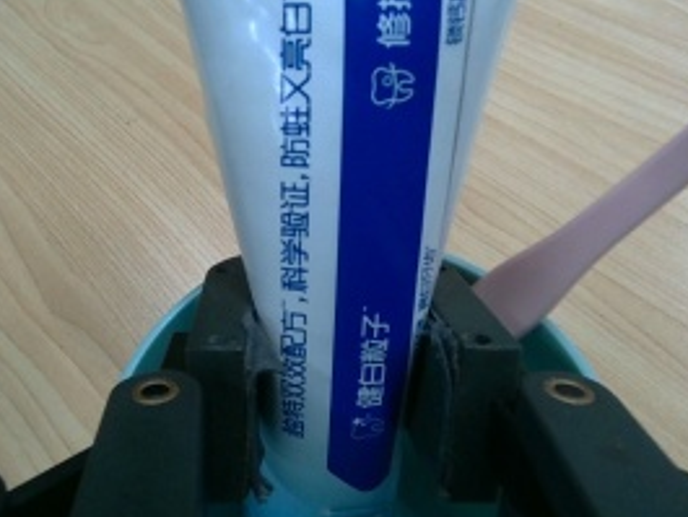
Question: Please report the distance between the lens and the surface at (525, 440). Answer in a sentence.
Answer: The surface at (525, 440) appears at a camera distance of 6.7 centimeters.

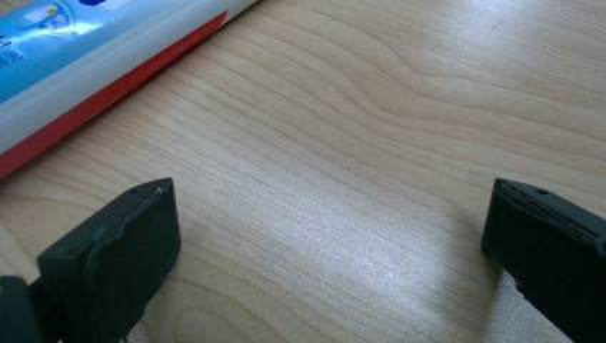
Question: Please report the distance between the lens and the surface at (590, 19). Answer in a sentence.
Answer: The surface at (590, 19) appears at a camera distance of 14.3 centimeters.

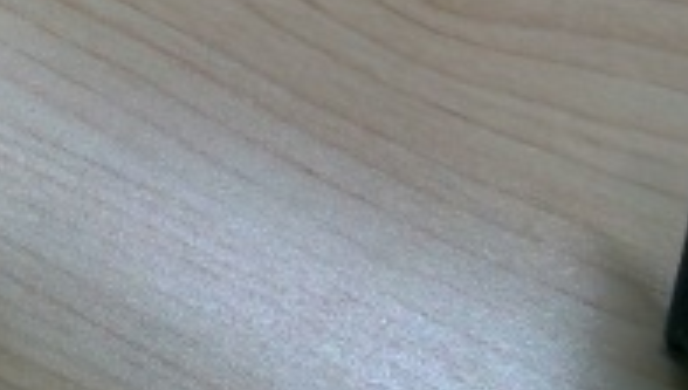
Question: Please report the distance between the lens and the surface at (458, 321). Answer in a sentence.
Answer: The surface at (458, 321) appears at a camera distance of 10.4 centimeters.

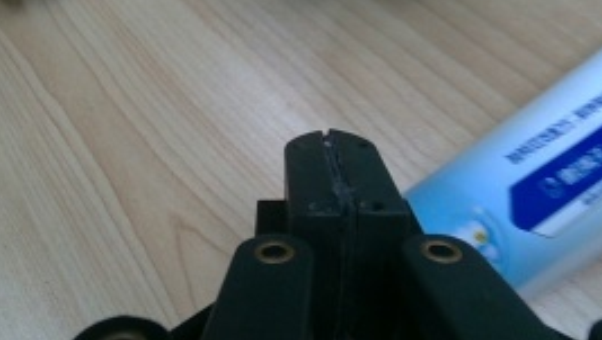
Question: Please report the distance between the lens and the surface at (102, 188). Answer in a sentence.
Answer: The surface at (102, 188) appears at a camera distance of 17.1 centimeters.

